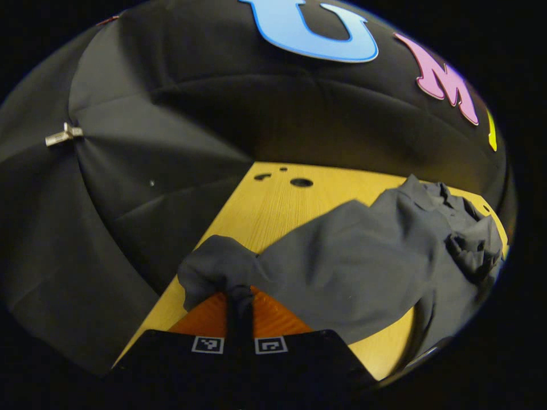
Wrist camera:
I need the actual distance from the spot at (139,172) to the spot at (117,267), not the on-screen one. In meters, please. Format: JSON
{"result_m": 0.305}

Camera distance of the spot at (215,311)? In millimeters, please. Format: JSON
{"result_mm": 93}

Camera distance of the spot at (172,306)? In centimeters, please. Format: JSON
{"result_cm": 12.9}

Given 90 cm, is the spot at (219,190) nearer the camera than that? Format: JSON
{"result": true}

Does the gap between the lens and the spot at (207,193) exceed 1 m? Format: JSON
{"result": false}

